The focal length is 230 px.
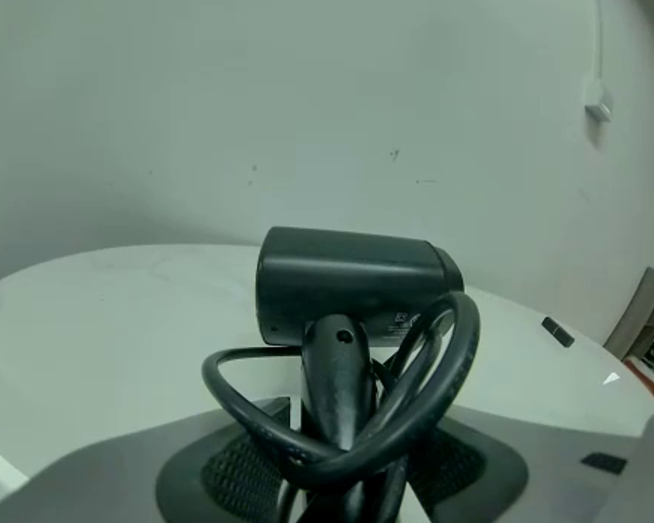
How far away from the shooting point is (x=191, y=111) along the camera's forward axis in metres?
0.367

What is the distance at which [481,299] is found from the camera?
0.406 meters

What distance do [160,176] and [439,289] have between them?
528 millimetres

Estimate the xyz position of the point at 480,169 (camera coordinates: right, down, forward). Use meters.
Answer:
(0.313, -0.201, 0.403)

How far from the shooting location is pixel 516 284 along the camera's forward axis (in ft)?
1.528

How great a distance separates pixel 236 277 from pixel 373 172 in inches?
11.99

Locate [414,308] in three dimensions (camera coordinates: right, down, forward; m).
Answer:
(0.048, 0.026, 0.118)

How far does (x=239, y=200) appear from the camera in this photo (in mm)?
426

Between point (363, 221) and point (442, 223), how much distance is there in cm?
16.8

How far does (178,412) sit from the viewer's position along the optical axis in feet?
0.454

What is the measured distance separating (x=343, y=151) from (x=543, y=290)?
2.098 ft

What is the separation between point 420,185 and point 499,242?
0.780 feet

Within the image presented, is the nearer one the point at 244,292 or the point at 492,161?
the point at 244,292

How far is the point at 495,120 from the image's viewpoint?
0.374 metres

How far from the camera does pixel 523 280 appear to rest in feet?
1.524

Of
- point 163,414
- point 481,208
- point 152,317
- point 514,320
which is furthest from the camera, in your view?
point 481,208

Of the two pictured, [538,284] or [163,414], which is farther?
[538,284]

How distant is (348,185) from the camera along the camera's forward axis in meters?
0.421

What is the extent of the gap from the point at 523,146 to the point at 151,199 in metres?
0.806

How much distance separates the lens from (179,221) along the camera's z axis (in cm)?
43.2

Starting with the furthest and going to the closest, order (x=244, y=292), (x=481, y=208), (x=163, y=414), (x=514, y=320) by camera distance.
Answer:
(x=481, y=208)
(x=514, y=320)
(x=244, y=292)
(x=163, y=414)

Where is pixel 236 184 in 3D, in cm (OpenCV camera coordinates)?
(-17.2, -14.9, 41.7)
